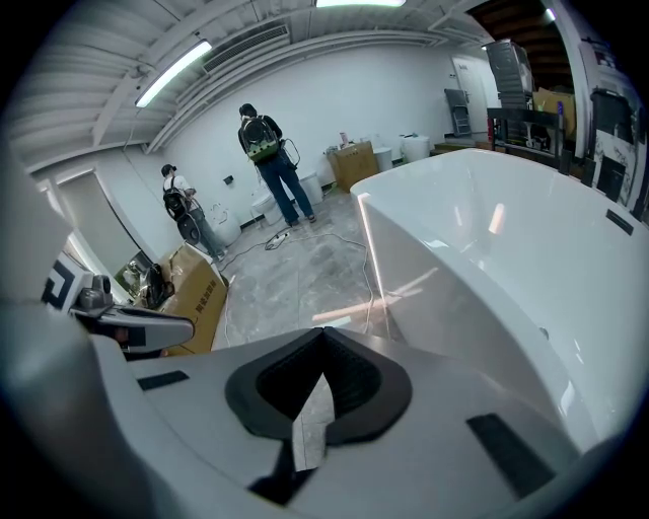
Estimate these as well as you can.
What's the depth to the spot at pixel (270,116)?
~2018mm
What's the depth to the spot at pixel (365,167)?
~2087mm
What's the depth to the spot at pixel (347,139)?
~2231mm
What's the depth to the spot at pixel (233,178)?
~2519mm
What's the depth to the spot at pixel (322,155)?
~2542mm
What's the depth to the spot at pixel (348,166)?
~2066mm
